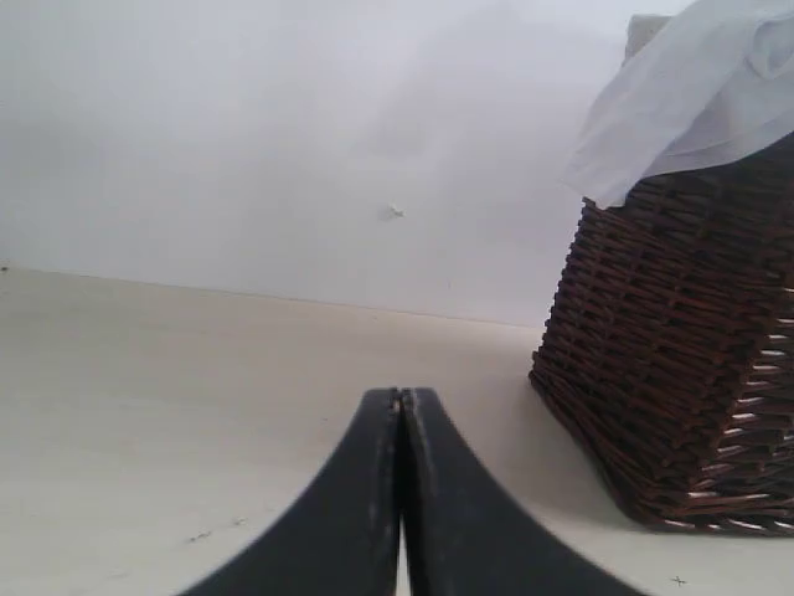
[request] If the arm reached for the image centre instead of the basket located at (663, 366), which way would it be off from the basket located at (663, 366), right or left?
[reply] left
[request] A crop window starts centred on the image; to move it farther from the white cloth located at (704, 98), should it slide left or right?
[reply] left
